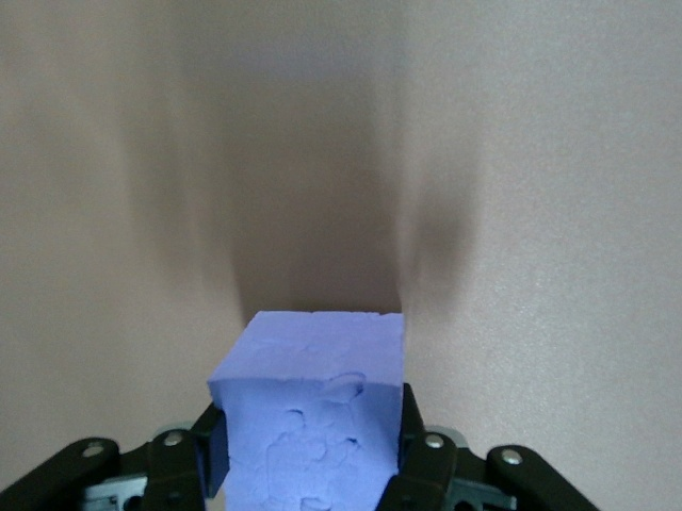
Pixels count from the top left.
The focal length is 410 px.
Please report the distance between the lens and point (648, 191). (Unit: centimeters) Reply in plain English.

14.6cm, roughly.

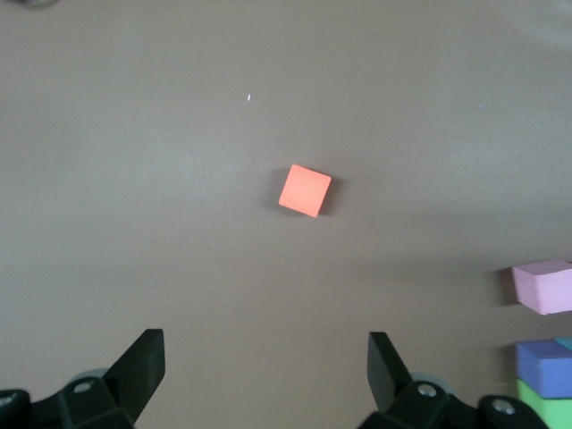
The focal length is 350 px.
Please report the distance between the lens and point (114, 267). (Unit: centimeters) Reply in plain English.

60.8cm, roughly.

